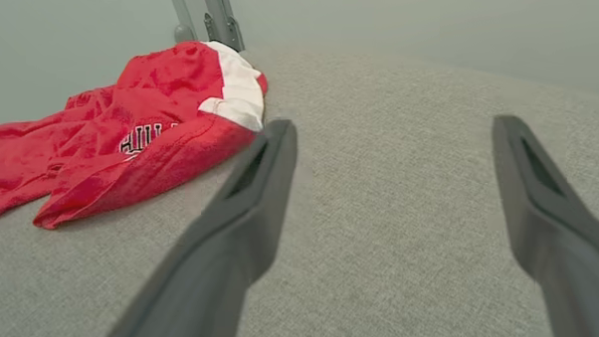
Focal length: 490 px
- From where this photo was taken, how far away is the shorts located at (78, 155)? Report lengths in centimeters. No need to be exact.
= 41
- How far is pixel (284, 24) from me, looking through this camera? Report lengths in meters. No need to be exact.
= 1.08
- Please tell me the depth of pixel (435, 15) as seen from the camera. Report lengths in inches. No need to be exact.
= 31
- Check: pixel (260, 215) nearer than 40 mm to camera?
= no
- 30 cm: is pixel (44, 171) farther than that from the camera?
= yes
